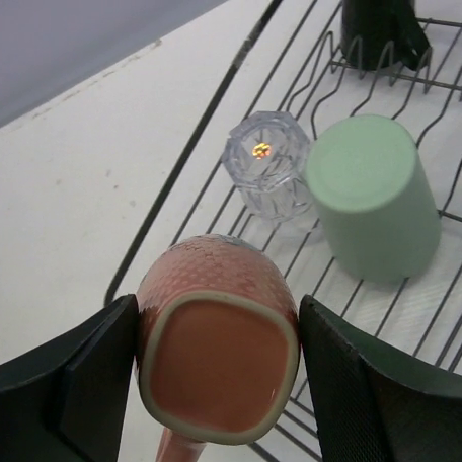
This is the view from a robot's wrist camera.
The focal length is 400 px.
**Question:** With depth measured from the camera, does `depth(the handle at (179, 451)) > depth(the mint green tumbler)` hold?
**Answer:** no

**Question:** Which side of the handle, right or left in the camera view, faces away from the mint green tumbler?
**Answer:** left

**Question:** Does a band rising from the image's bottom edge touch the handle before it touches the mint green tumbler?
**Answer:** yes

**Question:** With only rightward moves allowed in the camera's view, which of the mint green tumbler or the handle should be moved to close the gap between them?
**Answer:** the handle

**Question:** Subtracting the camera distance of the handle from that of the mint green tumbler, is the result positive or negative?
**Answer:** positive

